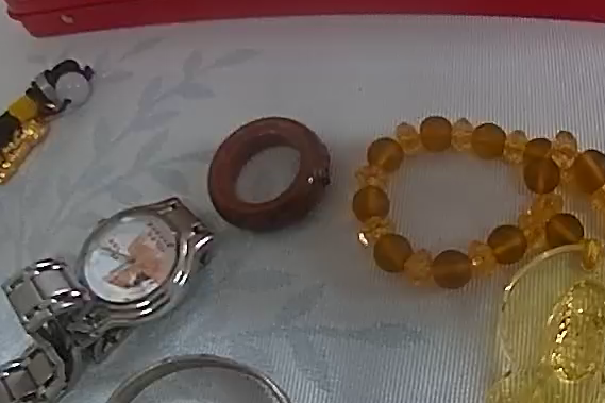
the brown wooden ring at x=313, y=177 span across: 1.2 in.
